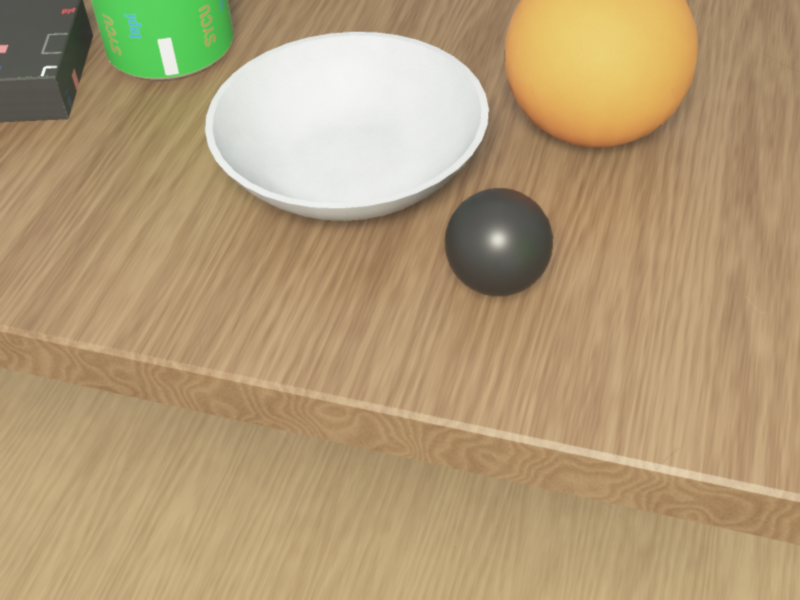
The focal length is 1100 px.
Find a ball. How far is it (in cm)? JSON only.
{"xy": [498, 242], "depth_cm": 41.3}
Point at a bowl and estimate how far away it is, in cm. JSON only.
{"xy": [347, 124], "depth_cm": 51.7}
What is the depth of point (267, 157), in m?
0.50
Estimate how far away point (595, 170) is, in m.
0.49
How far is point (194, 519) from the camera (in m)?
1.14
